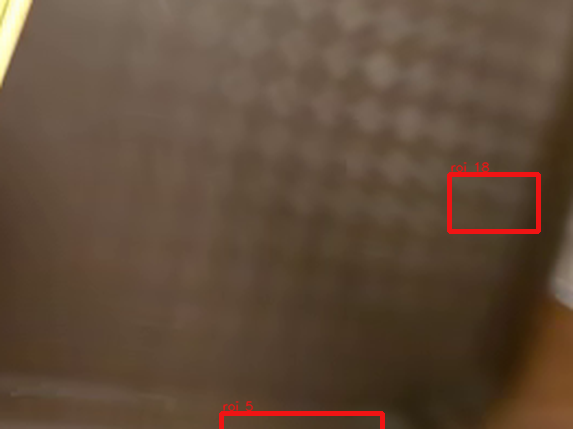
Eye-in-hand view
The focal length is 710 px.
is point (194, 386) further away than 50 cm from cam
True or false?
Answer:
false
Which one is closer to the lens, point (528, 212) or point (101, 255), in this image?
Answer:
point (101, 255)
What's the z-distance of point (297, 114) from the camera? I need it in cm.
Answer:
26.1
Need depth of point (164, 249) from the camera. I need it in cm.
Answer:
25.4
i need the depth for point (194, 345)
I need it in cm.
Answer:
26.8
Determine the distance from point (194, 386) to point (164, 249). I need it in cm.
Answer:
5.6
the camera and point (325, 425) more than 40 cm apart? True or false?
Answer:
false
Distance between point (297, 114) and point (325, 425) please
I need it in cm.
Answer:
12.5
